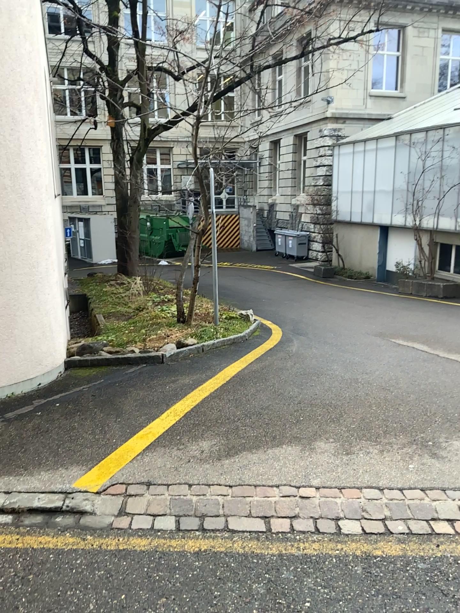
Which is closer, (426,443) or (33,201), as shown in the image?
(426,443)

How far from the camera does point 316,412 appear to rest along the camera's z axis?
12.9ft

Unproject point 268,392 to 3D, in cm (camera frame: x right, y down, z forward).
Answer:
(34, 80, 438)

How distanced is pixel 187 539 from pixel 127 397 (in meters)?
1.88

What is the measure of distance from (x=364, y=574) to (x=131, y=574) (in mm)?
994

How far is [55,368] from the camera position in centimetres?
461

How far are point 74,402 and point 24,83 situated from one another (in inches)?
105

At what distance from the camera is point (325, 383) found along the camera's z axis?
464 cm

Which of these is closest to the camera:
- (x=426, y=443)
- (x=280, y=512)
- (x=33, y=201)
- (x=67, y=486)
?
(x=280, y=512)

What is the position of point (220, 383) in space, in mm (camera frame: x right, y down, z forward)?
(-77, 749, 4578)

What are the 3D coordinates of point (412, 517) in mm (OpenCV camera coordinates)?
(917, 1090, 2553)

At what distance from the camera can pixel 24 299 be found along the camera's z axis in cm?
415

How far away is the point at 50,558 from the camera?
2.27 meters

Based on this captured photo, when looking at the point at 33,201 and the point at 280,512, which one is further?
the point at 33,201

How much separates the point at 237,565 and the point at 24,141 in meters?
3.62

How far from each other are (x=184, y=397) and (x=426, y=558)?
2293 mm

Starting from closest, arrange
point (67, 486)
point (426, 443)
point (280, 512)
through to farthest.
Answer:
point (280, 512) < point (67, 486) < point (426, 443)

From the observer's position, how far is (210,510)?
2.60 meters

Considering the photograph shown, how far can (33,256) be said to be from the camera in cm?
429

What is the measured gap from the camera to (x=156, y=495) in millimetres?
2711

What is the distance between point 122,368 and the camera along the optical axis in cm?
497

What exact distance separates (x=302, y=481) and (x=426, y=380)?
2.39 m
